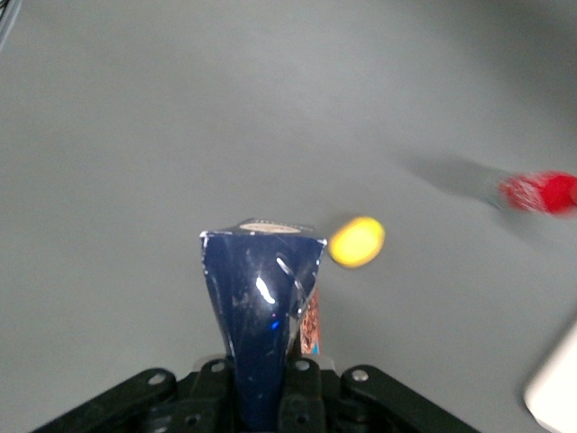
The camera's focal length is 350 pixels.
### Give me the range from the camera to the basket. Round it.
not found

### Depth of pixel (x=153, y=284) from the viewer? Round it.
53 centimeters

